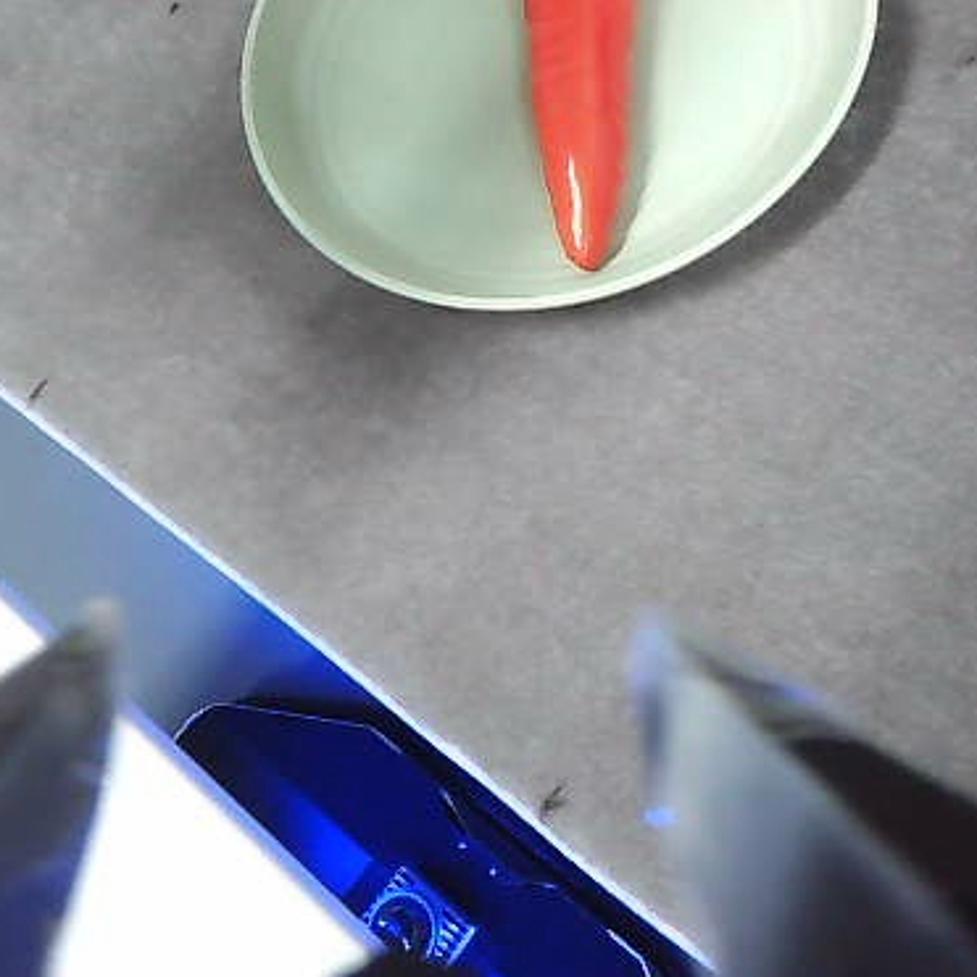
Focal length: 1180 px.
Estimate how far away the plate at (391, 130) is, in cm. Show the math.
True size ≈ 19.6 cm
Edges: (244, 68), (875, 33)
Size in pixels = √((875 - 244)² + (68 - 33)²) = 632 px
Depth = focal length · true size / size in pixels = 1180 · 19.6 / 632 = 36.6 cm
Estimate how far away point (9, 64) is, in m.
0.463
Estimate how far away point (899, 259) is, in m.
0.338
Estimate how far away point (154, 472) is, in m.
0.382
